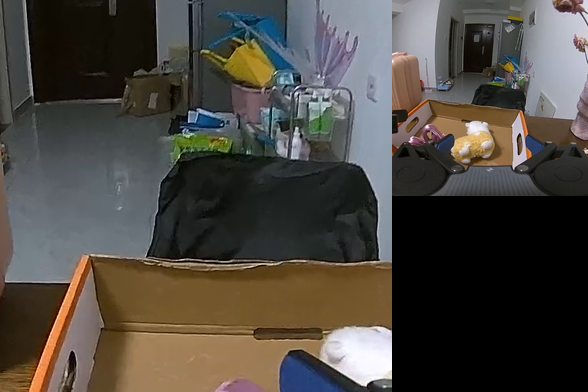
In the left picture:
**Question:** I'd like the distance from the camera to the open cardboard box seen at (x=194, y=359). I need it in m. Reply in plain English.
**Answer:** Measured from the camera, the open cardboard box seen at (x=194, y=359) is 0.356 metres away.

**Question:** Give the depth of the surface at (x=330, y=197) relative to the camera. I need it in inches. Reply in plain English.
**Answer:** From where the picture was taken, the surface at (x=330, y=197) is about 42.6 inches away.

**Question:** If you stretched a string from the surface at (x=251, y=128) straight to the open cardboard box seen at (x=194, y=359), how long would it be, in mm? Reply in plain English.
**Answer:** Between the surface at (x=251, y=128) and the open cardboard box seen at (x=194, y=359), the distance is 2184 millimetres.

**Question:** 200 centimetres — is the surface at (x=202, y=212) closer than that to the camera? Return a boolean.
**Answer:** True

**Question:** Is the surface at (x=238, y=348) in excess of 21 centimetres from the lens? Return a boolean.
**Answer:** True

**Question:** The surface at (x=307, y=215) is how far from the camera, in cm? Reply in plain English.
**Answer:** The surface at (x=307, y=215) has a depth from the camera of 109.2 centimetres.

